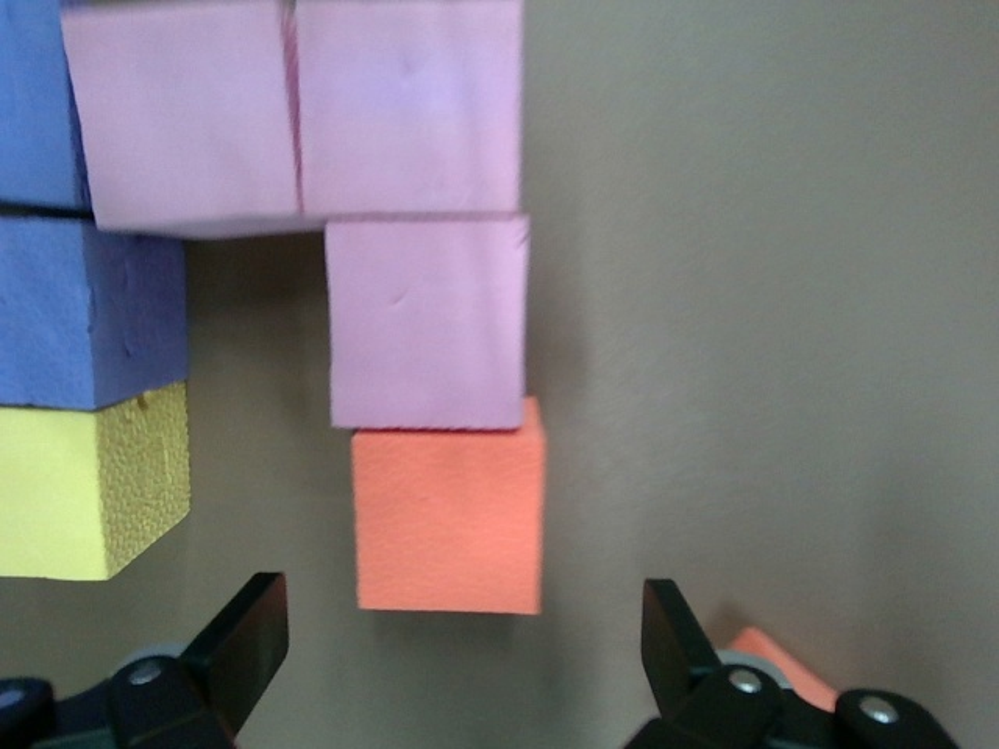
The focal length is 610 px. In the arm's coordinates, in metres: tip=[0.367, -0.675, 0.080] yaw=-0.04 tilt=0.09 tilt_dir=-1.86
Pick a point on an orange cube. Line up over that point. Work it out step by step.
Orange cube: at (450, 503)
Spot straight below the gripper: (473, 562)
Offset right in the picture ~ -0.007 m
Offset up in the picture ~ 0.020 m
Picture right, in the arm's axes = (cos(yaw), sin(yaw)) = (cos(-0.04), sin(-0.04)) = (0.999, -0.040)
Picture up, in the arm's axes = (-sin(yaw), cos(yaw)) = (0.040, 0.999)
Move = offset right * picture right + offset up * picture up = -0.007 * (0.999, -0.040) + 0.020 * (0.040, 0.999) = (-0.006, 0.020) m
Goal = tip + move = (0.367, -0.675) + (-0.006, 0.020) = (0.361, -0.655) m
Length of the move = sqrt((-0.006)**2 + 0.020**2) = 0.021 m
Lined up before the move (within 0.02 m)? 0.021 >= 0.02, so no
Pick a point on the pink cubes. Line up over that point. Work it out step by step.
Pink cubes: at (423, 312)
Spot straight below the gripper: (473, 562)
Offset right in the picture ~ -0.012 m
Offset up in the picture ~ 0.079 m
Picture right, in the arm's axes = (cos(yaw), sin(yaw)) = (cos(-0.04), sin(-0.04)) = (0.999, -0.040)
Picture up, in the arm's axes = (-sin(yaw), cos(yaw)) = (0.040, 0.999)
Move = offset right * picture right + offset up * picture up = -0.012 * (0.999, -0.040) + 0.079 * (0.040, 0.999) = (-0.009, 0.079) m
Goal = tip + move = (0.367, -0.675) + (-0.009, 0.079) = (0.358, -0.596) m
Length of the move = sqrt((-0.009)**2 + 0.079**2) = 0.080 m
Lined up before the move (within 0.02 m)? 0.080 >= 0.02, so no
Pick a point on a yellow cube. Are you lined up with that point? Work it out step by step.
Yellow cube: at (86, 476)
Spot straight below the gripper: (473, 562)
Offset right in the picture ~ -0.124 m
Offset up in the picture ~ 0.028 m
Picture right, in the arm's axes = (cos(yaw), sin(yaw)) = (cos(-0.04), sin(-0.04)) = (0.999, -0.040)
Picture up, in the arm's axes = (-sin(yaw), cos(yaw)) = (0.040, 0.999)
Move = offset right * picture right + offset up * picture up = -0.124 * (0.999, -0.040) + 0.028 * (0.040, 0.999) = (-0.123, 0.033) m
Goal = tip + move = (0.367, -0.675) + (-0.123, 0.033) = (0.244, -0.642) m
Length of the move = sqrt((-0.123)**2 + 0.033**2) = 0.127 m
Lined up (within 0.02 m)? 0.127 >= 0.02, so no
